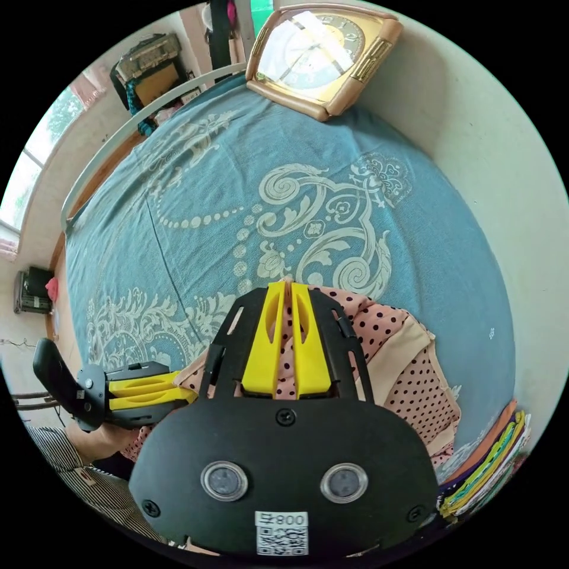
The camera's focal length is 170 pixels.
Question: distance from camera to the spot at pixel (149, 301)? Reply in plain English.
Answer: Roughly 213 mm from the viewpoint.

Question: What's the distance to the spot at pixel (189, 331) from the camera position? Reply in plain English.
Answer: It's roughly 205 mm from the lens.

Question: distance from camera to the spot at pixel (271, 191)? Reply in plain English.
Answer: 220 mm from the camera.

